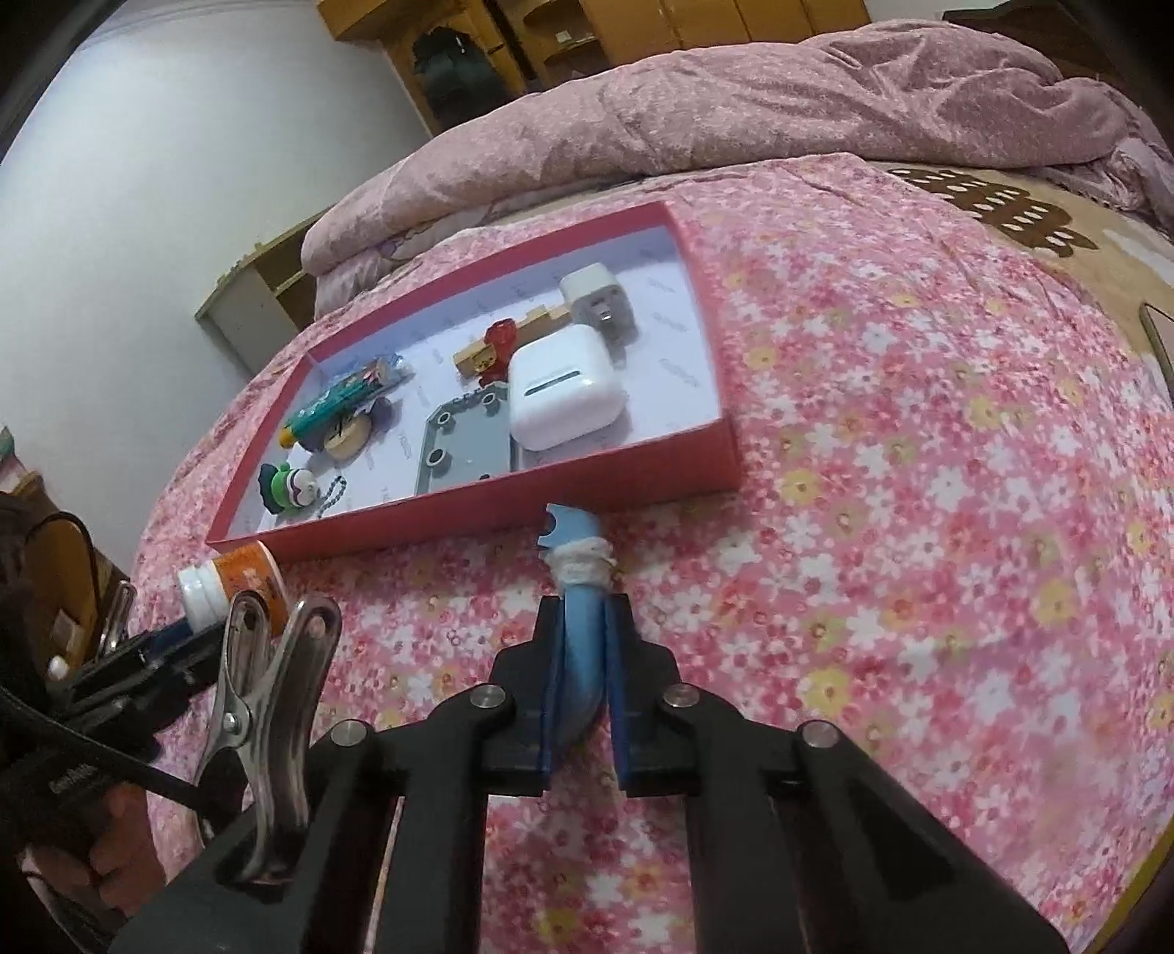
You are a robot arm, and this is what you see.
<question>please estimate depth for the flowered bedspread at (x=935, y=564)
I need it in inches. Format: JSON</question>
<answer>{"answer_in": 4}</answer>
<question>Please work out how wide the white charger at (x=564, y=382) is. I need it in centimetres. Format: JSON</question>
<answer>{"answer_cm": 4}</answer>
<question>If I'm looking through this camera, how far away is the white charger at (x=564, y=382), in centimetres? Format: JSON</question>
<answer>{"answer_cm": 16}</answer>
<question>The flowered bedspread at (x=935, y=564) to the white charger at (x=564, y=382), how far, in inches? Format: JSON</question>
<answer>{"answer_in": 5}</answer>
